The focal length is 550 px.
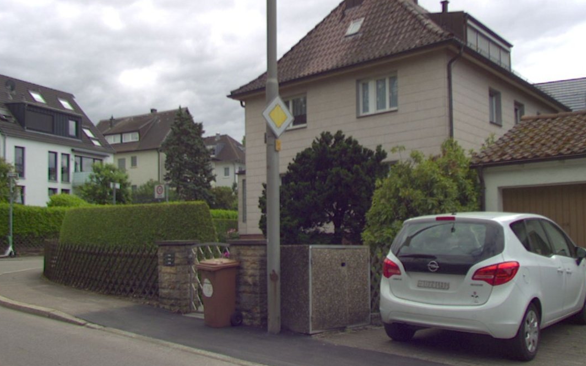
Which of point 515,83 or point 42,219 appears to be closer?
point 515,83

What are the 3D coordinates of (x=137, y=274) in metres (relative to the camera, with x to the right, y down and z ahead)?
(-2.78, 1.59, 9.63)

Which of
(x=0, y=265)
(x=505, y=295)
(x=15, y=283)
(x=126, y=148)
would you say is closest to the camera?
(x=505, y=295)

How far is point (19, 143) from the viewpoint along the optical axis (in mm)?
40825

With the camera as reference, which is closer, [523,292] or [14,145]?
[523,292]

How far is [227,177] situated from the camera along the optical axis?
68.8 meters

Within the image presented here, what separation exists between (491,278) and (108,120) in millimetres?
59351

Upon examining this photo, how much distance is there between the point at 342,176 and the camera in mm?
12898

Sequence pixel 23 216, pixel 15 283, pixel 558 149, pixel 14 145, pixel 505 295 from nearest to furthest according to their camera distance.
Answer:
pixel 505 295
pixel 558 149
pixel 15 283
pixel 23 216
pixel 14 145

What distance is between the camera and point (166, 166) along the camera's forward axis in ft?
176

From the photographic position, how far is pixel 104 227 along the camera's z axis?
11897 mm

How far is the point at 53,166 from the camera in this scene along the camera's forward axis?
4382 centimetres

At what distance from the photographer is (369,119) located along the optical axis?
18.3m

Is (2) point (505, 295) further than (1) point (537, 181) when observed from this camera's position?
No

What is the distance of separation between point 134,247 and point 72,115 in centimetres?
3887

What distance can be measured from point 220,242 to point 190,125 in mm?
46078

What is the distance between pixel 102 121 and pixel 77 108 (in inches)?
475

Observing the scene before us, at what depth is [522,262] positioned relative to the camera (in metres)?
5.76

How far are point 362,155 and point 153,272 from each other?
5882 millimetres

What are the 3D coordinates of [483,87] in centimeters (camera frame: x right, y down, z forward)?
(651, -316, 1918)

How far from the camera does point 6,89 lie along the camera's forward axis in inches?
1746

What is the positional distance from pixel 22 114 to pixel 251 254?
4040 cm

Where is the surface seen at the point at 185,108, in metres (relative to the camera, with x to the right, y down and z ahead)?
(-11.56, -7.67, 58.67)
